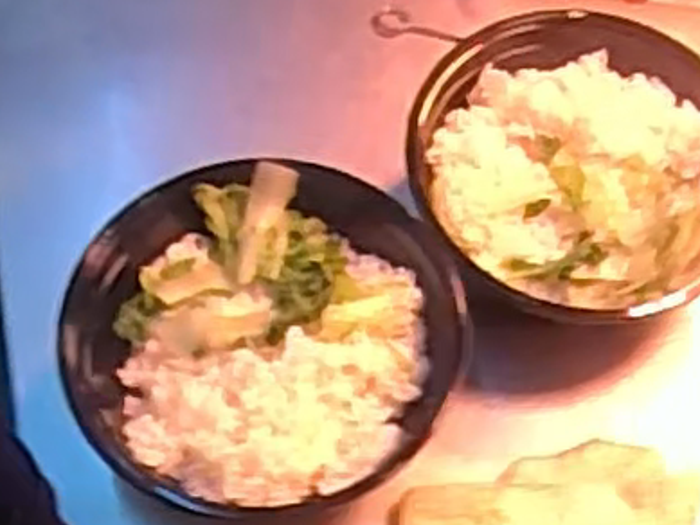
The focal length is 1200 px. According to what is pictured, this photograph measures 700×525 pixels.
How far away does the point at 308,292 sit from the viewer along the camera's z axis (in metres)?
0.56

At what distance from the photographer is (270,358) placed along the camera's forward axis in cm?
53.0

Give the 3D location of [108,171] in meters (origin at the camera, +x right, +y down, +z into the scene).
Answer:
(-0.132, -0.049, 0.682)

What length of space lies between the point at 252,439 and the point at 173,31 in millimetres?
277

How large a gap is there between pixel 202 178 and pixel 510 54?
17.3 cm

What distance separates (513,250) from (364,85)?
0.523 ft

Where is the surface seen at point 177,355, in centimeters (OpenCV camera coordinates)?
(-7.7, 4.2, 54.7)

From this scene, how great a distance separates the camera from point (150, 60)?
0.69 meters

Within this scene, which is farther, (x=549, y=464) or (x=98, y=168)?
(x=98, y=168)

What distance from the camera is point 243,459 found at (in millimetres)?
517

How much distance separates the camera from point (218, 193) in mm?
572

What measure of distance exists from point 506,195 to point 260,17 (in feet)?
0.66

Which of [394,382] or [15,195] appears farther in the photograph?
[15,195]

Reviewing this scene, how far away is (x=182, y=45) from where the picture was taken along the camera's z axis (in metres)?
0.70

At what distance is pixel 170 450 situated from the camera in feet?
1.73

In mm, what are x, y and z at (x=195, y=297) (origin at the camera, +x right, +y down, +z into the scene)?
(-70, 16, 560)

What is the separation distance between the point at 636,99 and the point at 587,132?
3.6 centimetres

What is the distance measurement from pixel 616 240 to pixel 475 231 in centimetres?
6.8

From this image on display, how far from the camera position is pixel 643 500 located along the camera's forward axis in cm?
52.3

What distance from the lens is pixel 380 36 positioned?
27.74 inches
